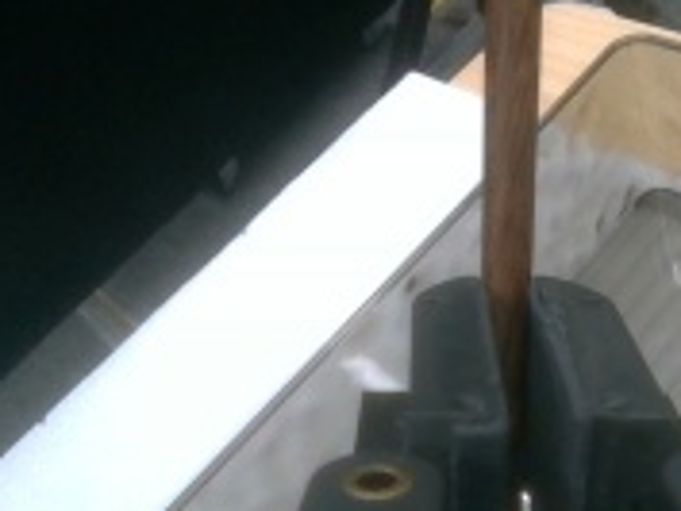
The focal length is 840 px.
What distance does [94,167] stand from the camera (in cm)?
117.1

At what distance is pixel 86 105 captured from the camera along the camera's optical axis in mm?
1112

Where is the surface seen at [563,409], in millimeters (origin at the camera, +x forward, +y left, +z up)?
(79, -22, -15)

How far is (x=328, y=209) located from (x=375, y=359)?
0.154 metres

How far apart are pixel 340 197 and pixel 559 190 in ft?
0.453

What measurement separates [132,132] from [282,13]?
27.7cm

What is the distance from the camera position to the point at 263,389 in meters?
0.352

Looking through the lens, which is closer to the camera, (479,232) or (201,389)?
(479,232)

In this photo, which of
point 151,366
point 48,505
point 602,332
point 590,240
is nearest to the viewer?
point 602,332

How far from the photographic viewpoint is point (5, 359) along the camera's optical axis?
1.248 m

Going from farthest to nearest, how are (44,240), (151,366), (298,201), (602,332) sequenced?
(44,240) > (298,201) > (151,366) > (602,332)

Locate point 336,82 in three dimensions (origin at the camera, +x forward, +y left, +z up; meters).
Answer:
(1.382, 0.002, 0.281)

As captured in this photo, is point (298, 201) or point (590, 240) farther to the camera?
point (298, 201)

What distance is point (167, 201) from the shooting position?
1.285 m

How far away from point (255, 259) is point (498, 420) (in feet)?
1.089

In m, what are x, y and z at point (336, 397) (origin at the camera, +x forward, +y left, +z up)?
(0.258, 0.001, -0.044)

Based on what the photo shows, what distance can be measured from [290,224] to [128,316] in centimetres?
112.5

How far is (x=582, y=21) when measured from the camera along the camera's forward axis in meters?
0.446

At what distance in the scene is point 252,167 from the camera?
4.437 ft

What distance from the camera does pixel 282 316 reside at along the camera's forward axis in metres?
0.374

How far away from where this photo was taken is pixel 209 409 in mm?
355

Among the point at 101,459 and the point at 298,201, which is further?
the point at 298,201

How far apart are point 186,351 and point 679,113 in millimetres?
229
